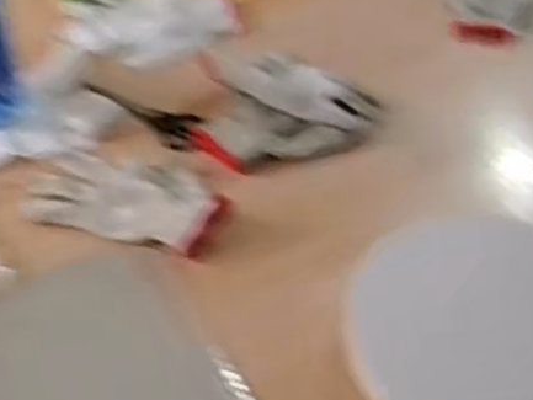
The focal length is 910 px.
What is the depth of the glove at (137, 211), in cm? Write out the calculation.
Endpoints: (34, 180), (222, 219)
Real size ≈ 17.5 cm
Apparent size = √((222 - 34)² + (219 - 180)²) = 192 px
Distance from the camera = focal length · real size / apparent size = 910 · 17.5 / 192 = 82.9 cm
